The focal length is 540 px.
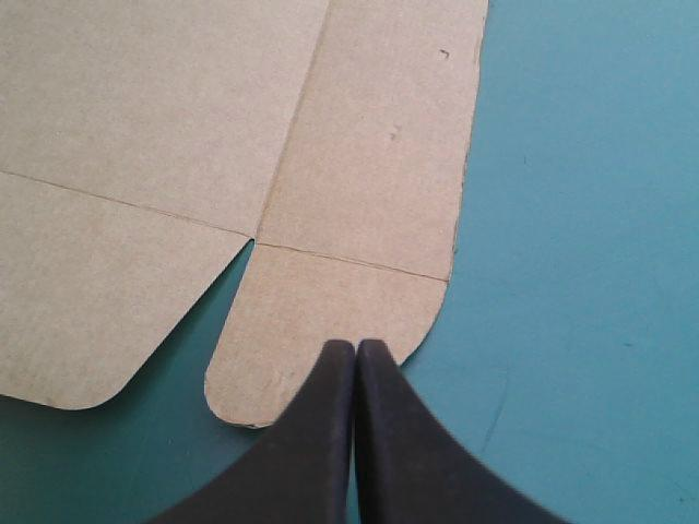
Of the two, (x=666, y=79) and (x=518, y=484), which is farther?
(x=666, y=79)

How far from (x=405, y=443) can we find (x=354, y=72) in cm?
25.3

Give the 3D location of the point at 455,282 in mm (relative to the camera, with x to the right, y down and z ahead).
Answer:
(51, 22, 254)

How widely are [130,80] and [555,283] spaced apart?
24.4 cm

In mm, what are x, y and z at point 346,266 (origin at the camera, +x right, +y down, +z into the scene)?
(-1, 14, 249)

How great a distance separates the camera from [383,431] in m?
0.082

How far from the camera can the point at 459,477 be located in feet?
0.228

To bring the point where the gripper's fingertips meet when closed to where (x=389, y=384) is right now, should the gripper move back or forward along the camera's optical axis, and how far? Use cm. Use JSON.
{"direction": "back", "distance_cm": 2.6}

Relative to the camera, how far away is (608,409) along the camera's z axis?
0.760 feet

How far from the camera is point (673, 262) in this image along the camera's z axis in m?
0.258

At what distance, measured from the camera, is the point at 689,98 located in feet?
1.010

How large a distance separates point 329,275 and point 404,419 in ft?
0.534

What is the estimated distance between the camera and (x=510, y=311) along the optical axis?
249 millimetres

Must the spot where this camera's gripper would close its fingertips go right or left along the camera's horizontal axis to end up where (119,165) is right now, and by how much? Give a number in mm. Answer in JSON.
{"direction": "left", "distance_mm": 115}

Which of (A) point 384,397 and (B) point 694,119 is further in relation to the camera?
(B) point 694,119

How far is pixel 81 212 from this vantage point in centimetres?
25.6

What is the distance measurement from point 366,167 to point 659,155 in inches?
6.10

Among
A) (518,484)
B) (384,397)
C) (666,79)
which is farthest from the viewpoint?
(666,79)

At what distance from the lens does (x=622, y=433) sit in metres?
0.227

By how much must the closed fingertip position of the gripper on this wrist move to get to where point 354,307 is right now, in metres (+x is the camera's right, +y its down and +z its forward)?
(0.001, -0.001, 0.117)

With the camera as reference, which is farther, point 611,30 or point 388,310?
point 611,30

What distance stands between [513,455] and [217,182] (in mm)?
182

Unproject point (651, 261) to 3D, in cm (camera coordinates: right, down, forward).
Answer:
(14.4, 1.2, 25.8)

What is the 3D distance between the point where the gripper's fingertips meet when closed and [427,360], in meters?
0.124

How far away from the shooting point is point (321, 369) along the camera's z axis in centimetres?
10.1

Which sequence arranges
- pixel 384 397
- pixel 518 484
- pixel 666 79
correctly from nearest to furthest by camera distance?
pixel 384 397 → pixel 518 484 → pixel 666 79

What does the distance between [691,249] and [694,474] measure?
4.02 inches
